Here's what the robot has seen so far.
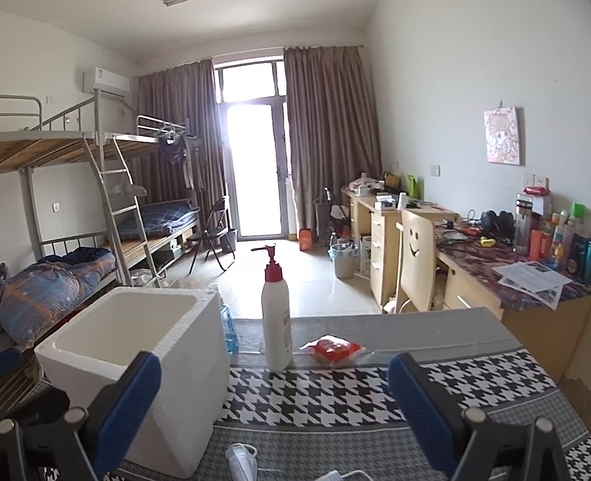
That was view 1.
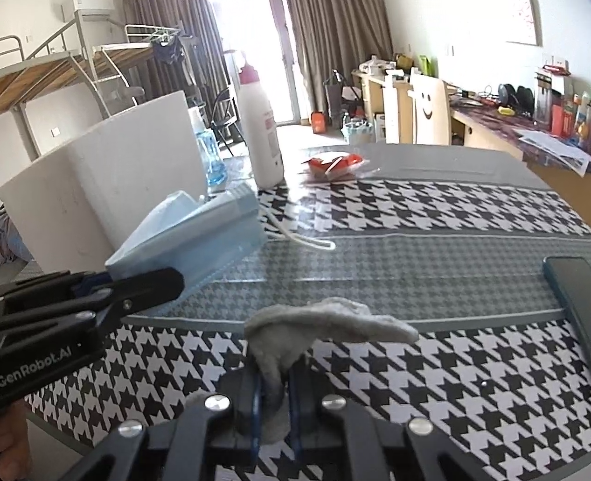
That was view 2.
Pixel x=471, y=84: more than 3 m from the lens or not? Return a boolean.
false
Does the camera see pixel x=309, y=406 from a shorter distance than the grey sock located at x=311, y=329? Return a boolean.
true
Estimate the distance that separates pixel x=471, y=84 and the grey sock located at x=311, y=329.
I'd say 2.034 m.
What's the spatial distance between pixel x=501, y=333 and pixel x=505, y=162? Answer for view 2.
approx 0.405 m
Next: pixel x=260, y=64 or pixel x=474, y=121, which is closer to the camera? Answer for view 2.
Going with pixel x=474, y=121.
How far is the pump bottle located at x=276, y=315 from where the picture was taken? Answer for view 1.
It's about 0.386 m away.
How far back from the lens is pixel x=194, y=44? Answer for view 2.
About 2.781 m from the camera.
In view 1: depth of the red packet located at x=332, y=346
About 0.429 m.
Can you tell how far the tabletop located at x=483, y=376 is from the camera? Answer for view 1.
It's about 0.340 m away.
